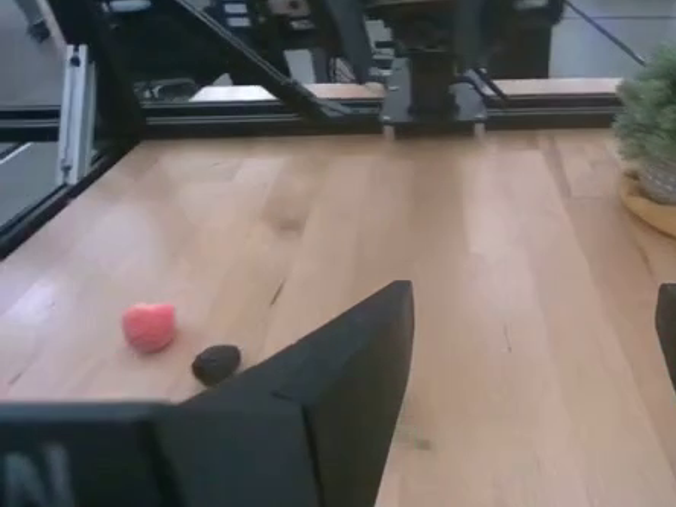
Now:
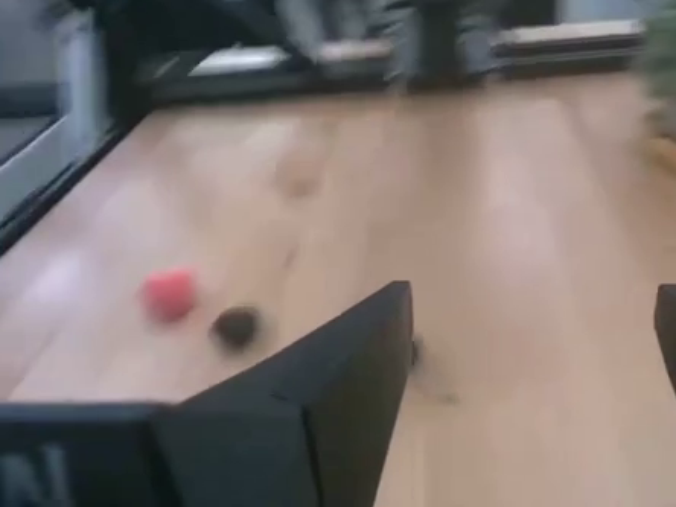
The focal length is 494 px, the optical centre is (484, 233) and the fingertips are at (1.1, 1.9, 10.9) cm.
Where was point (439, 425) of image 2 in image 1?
[415, 469]
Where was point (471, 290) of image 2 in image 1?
[451, 334]
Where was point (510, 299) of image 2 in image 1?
[488, 345]
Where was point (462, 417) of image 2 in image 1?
[437, 463]
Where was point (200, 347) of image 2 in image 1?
[181, 379]
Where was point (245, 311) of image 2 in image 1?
[229, 345]
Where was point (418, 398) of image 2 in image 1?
[396, 441]
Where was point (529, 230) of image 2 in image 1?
[508, 277]
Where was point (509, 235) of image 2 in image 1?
[489, 281]
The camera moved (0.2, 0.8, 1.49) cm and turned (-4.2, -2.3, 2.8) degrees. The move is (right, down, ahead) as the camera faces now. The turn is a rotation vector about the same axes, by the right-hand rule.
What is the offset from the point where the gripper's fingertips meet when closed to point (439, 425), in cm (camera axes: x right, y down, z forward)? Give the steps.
Match in image 1: (415, 469)
Lens distortion: small
Corrected for the turn = (415, 469) rotated by (4.2, 2.3, -2.8) degrees = (447, 428)
Shift in x = 447 - 439 = 8 px, too small to triangulate
Estimated depth ~ 24.9 cm
Right of the camera = (x - centre x) * depth / focal length = (439 - 484) * 24.9 / 494 = -2.3 cm
Down from the camera = (y - centre y) * depth / focal length = (425 - 233) * 24.9 / 494 = 9.7 cm
From the fingertips = (right, down, depth) - fingertips = (-2.3, 9.7, 24.9) - (1.1, 1.9, 10.9) = (-3.4, 7.8, 14.0) cm
Between the fingers? no
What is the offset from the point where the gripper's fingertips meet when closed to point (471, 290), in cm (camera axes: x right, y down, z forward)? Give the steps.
Match in image 1: (451, 334)
Lens distortion: small
Corrected for the turn = (451, 334) rotated by (4.2, 2.3, -2.8) degrees = (475, 298)
Shift in y = 298 - 290 = 8 px, too small to triangulate
Estimated depth ~ 32.2 cm
Right of the camera = (x - centre x) * depth / focal length = (471 - 484) * 32.2 / 494 = -0.8 cm
Down from the camera = (y - centre y) * depth / focal length = (290 - 233) * 32.2 / 494 = 3.7 cm
From the fingertips = (right, down, depth) - fingertips = (-0.8, 3.7, 32.2) - (1.1, 1.9, 10.9) = (-1.9, 1.8, 21.3) cm
Between the fingers? no
